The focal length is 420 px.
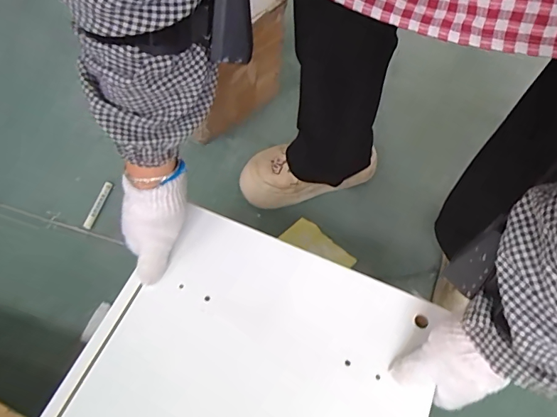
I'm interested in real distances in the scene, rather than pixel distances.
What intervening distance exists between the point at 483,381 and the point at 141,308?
0.33 metres

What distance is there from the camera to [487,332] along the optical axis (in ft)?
1.06

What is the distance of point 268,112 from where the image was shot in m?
0.94

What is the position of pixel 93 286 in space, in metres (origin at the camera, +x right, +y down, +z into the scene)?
(-0.298, 0.126, 0.680)

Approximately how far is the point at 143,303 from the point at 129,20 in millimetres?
288

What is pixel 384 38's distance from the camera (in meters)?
0.59

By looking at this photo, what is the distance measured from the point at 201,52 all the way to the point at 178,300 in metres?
0.26

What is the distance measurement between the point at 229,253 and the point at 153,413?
0.582ft

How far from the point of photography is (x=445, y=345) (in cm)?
37.0

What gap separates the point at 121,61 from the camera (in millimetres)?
310

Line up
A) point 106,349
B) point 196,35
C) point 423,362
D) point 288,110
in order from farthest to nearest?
point 288,110 → point 106,349 → point 423,362 → point 196,35

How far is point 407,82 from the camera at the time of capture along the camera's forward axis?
908 millimetres

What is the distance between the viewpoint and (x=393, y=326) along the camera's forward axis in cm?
44.1

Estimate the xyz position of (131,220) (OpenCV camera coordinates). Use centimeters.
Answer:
(-15.2, 1.3, 43.7)

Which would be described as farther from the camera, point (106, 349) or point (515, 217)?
point (106, 349)

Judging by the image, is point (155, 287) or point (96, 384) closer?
point (96, 384)

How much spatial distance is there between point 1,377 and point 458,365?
0.59m

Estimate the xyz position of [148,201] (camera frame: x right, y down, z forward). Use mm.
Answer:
(-128, -7, 417)

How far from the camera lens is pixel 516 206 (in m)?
0.29

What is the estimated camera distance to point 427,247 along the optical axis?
0.78 meters

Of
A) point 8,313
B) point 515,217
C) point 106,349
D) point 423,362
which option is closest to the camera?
point 515,217

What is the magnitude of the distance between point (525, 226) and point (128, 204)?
0.36 m

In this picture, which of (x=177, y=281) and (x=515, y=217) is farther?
(x=177, y=281)
